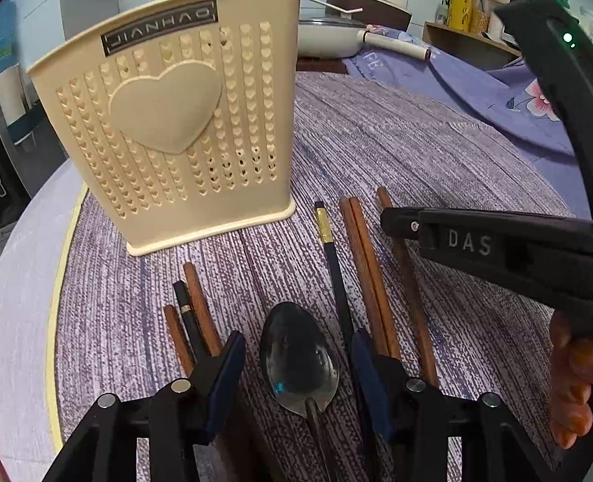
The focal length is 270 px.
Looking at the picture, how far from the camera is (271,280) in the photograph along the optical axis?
0.158m

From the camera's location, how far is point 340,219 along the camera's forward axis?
0.192 metres

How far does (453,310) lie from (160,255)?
20.0 cm

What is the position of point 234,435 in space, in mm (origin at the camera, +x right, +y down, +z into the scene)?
(-30, 92, 99)

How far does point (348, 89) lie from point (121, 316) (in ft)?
1.514

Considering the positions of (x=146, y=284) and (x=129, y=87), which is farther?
(x=146, y=284)

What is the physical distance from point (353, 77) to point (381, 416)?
0.577m

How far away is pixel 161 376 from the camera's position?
0.386 feet

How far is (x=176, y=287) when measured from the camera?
149 millimetres

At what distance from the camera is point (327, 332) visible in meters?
0.136

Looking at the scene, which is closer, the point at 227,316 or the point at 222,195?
the point at 227,316

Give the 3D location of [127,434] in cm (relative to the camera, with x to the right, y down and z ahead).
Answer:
(-5.3, 5.8, 5.3)

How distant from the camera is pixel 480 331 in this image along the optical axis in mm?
130

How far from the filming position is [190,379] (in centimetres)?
7.8

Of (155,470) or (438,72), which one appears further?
(438,72)

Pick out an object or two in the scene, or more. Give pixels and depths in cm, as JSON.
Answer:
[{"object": "metal spoon", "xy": [299, 365], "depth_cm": 10.4}, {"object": "cream perforated utensil holder", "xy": [178, 123], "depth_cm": 11.6}]

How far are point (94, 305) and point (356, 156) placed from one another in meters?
0.260

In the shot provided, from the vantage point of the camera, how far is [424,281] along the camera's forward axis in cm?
15.6
